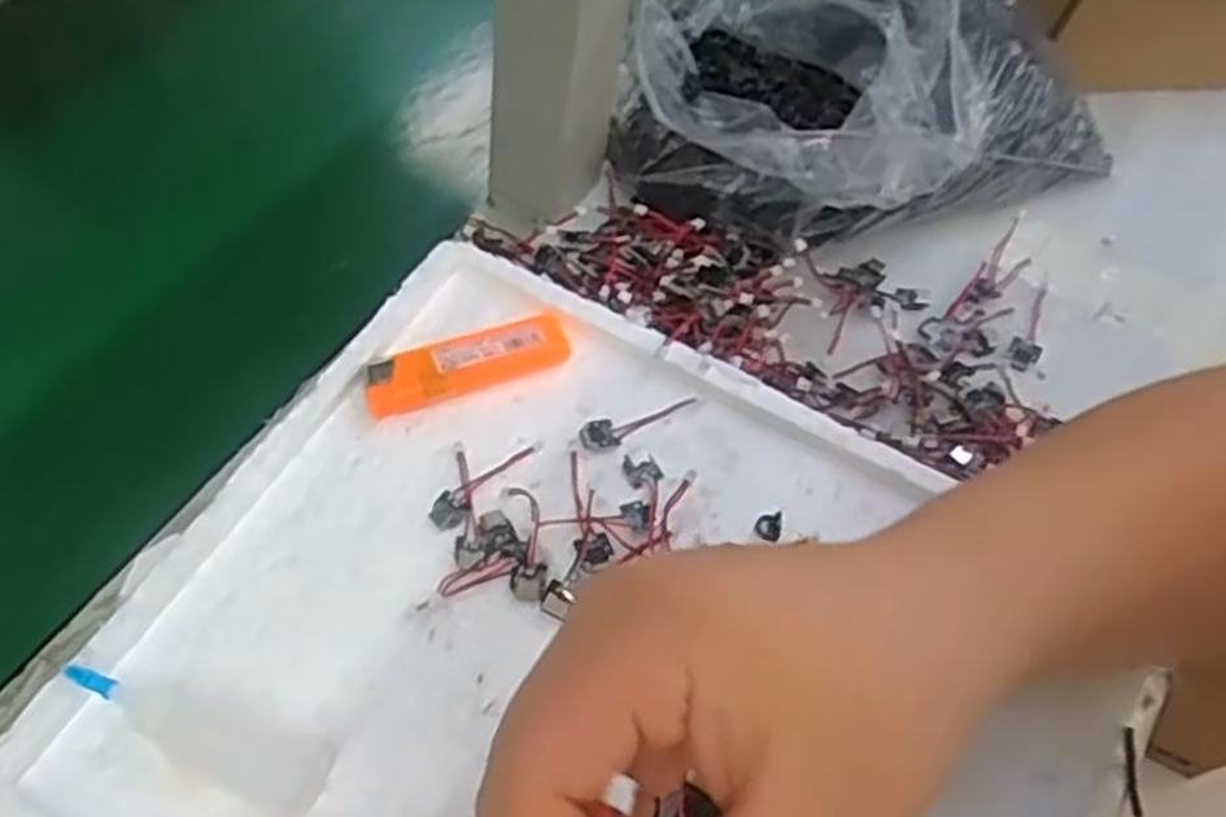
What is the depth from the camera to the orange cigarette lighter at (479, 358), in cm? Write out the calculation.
Edges: (364, 395), (567, 334)
Real span across the view: about 8.2 cm
Apparent span = sqrt((567 - 364)^2 + (395 - 334)^2) = 212 px
Focal length: about 960 px
Depth = focal length * real span / apparent span = 960 * 8.2 / 212 = 37.1 cm
